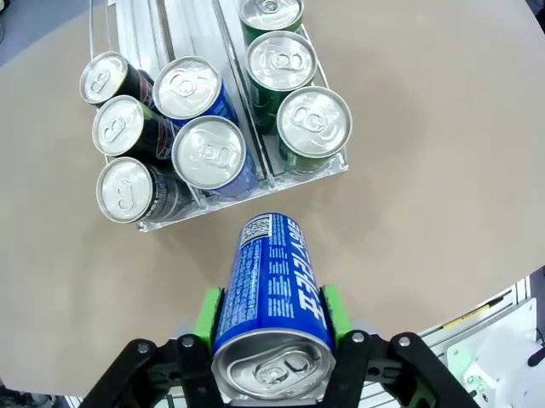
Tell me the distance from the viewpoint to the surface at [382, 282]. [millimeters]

Depth: 342 mm.

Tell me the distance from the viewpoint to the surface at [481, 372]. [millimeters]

Depth: 421 mm.

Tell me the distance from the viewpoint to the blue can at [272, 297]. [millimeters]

Depth: 115 mm.

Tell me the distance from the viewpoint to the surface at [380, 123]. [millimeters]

Depth: 346 mm.

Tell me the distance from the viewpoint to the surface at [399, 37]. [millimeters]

Depth: 348 mm.

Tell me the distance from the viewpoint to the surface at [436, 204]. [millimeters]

Depth: 343 mm.

